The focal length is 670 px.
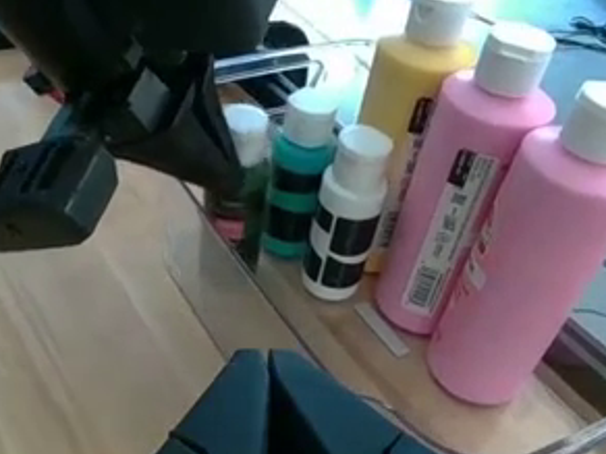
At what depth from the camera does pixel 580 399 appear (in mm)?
369

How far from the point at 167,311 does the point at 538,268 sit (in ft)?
0.621

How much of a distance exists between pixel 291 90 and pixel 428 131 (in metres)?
0.236

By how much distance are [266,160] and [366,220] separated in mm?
60

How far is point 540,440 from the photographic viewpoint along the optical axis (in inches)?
13.53

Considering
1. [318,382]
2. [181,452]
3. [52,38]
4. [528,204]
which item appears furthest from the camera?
[528,204]

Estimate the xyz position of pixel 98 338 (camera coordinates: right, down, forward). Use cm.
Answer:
(-10.9, 6.0, 34.1)

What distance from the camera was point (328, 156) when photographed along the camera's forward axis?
0.369 m

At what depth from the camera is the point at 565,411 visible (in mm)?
361

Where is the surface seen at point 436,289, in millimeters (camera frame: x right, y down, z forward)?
(67, 33, 355)

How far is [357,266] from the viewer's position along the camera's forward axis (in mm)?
376

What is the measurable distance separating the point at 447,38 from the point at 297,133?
0.086 metres

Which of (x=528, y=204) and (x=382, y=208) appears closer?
(x=528, y=204)

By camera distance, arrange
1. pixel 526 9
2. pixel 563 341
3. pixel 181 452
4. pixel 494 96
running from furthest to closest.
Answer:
pixel 526 9 > pixel 563 341 > pixel 494 96 > pixel 181 452

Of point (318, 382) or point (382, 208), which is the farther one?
point (382, 208)

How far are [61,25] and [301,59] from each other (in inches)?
14.06

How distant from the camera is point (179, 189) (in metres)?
0.449

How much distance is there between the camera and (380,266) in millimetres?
406

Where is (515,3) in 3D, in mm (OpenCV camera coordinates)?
(984, -1054, 3371)

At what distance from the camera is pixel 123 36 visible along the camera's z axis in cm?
23.8

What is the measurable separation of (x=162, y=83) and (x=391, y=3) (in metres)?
3.082

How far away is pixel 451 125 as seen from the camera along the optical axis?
12.16 inches

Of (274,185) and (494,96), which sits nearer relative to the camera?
(494,96)
